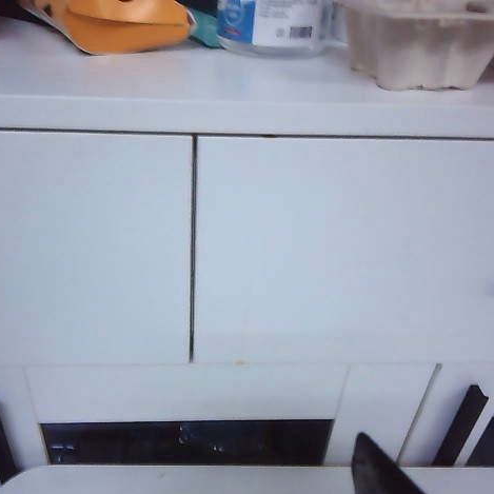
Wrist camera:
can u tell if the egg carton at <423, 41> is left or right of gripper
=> Right
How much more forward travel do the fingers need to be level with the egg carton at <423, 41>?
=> 23.0 cm
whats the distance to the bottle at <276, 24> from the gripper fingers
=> 30.4 cm
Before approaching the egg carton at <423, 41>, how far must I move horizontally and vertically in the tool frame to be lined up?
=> Right 12.1 cm and up 4.1 cm
